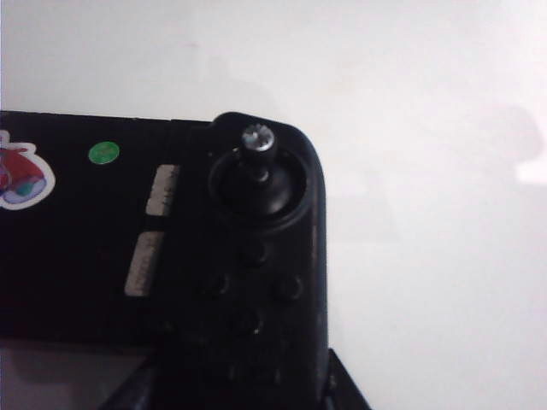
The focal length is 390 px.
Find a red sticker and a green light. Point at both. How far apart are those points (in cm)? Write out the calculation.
Red sticker: at (22, 180), depth ≈ 12.5 cm
Green light: at (103, 153), depth ≈ 13.0 cm
Gap across the image ≈ 2.6 cm
Depth gap = 13.0 - 12.5 = 0.5 cm
Straight-line distance = √(gap across the image² + depth gap²) = √(2.6² + 0.5²) = 2.6 cm
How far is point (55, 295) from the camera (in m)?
0.109
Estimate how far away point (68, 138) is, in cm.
13.2
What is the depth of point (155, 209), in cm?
12.0
